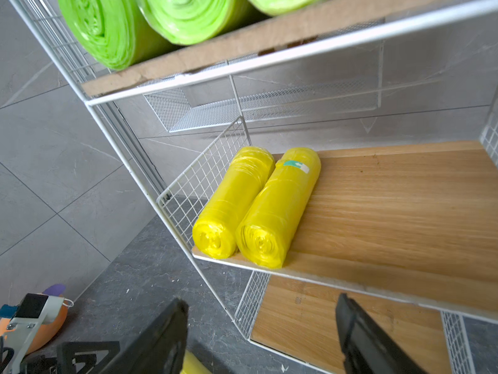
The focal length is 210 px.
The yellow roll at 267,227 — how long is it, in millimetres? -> It's about 130 mm long.
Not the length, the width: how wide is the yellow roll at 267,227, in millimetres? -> Somewhere near 45 mm.
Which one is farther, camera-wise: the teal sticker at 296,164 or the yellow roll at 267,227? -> The teal sticker is deeper.
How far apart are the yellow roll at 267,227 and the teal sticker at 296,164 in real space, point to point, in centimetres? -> About 8.5 cm.
